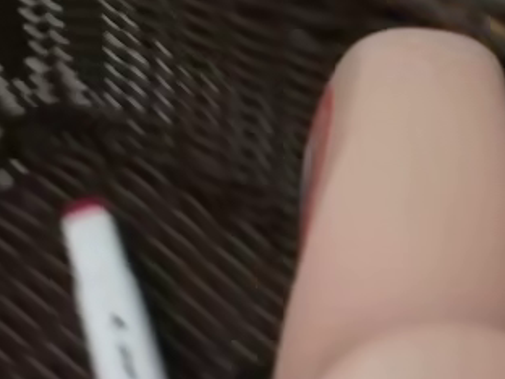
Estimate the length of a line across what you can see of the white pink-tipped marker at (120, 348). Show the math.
True span ~ 1.7 cm
Opposite edges: (89, 356), (155, 340)
Span in pixels = sqrt((155 - 89)**2 + (356 - 340)**2) = 68 px
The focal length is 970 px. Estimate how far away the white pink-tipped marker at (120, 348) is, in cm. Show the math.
Distance = focal length * true span / span in pixels = 970 * 1.7 / 68 = 24.2 cm
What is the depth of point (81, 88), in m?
0.301
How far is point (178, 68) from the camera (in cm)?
28.0
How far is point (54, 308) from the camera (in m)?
0.274
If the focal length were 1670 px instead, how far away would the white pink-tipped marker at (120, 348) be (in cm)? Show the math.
Distance = focal length * true span / span in pixels = 1670 * 1.7 / 68 = 41.8 cm
